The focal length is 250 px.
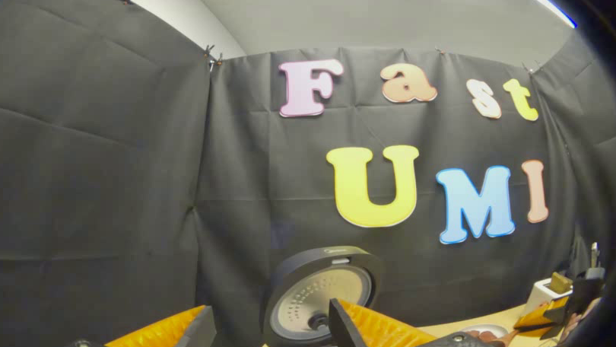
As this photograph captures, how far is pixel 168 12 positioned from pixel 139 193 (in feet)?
5.604

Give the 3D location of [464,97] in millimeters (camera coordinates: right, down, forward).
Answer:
(718, -386, 884)

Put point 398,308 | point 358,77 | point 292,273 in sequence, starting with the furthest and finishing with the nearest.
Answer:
point 358,77 → point 398,308 → point 292,273

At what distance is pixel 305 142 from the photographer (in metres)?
0.945

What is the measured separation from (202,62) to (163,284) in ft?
3.913

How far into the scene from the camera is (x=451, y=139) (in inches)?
33.33

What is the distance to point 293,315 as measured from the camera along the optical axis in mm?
404

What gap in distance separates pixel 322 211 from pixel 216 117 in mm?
662

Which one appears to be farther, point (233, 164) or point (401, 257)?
point (233, 164)

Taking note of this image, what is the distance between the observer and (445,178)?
0.812m

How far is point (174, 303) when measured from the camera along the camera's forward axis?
642 mm

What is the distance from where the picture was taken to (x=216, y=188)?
907 mm

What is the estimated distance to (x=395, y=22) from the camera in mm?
1929

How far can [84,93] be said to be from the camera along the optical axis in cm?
44.2

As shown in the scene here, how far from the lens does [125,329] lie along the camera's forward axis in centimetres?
41.5

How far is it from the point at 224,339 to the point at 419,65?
165.7 cm

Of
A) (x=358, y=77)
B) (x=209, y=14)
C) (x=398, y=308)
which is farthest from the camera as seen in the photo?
(x=209, y=14)

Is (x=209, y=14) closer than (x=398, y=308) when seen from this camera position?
No

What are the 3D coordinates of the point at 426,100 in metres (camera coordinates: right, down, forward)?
(0.512, -0.352, 0.908)

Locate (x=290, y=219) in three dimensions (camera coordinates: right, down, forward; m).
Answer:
(-0.062, 0.189, 0.861)

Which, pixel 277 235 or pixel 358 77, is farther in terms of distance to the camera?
pixel 358 77

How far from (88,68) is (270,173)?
0.797m

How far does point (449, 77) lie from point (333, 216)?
909mm
